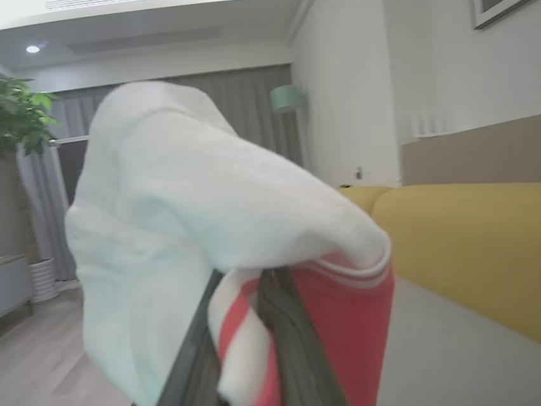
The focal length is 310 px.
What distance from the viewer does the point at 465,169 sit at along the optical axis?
1.361 m

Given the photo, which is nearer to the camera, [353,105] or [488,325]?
[488,325]

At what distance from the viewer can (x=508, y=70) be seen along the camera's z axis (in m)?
1.403

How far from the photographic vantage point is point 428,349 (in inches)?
27.39

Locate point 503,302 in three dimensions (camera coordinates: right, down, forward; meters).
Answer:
(0.626, 0.269, 0.844)

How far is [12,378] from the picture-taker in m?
1.345

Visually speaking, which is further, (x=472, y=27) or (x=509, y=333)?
(x=472, y=27)

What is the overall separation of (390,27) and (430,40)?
0.249m

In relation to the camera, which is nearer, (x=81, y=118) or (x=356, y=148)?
(x=356, y=148)

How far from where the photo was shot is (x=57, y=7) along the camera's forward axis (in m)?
2.371

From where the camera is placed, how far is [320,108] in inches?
113.37

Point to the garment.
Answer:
(199,192)

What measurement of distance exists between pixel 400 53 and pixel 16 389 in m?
2.572

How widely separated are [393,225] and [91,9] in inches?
109.49

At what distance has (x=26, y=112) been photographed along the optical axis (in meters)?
2.392

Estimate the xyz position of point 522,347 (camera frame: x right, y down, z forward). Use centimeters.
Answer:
(56.7, 32.4, 69.2)

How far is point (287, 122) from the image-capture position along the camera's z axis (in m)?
3.594

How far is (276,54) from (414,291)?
10.347 feet
